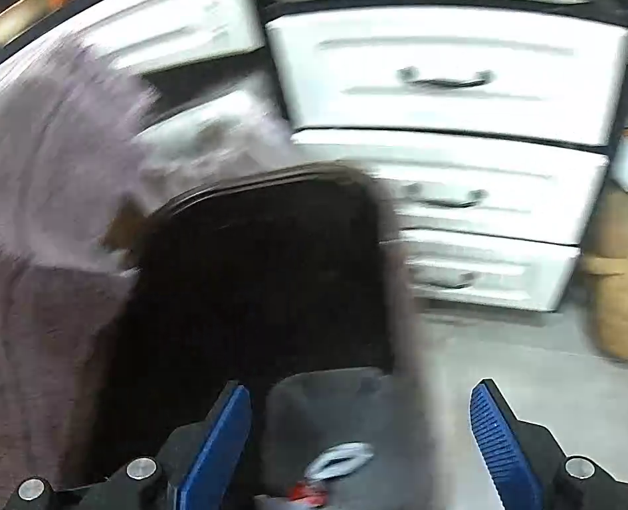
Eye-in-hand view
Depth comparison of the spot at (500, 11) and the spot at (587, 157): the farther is the spot at (587, 157).
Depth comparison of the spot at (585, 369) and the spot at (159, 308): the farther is the spot at (585, 369).
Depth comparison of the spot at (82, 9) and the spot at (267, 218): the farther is the spot at (82, 9).
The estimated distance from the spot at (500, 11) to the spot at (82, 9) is 63cm.
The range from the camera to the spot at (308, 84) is 53cm.
